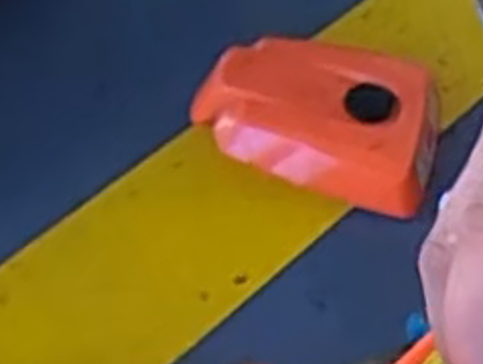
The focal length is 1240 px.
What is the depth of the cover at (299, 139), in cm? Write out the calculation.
Edges: (196, 93), (435, 153)
True size ≈ 13.4 cm
Apparent size = √((435 − 196)² + (153 − 93)²) = 246 px
Depth = focal length × true size / apparent size = 1240 × 13.4 / 246 = 67.5 cm
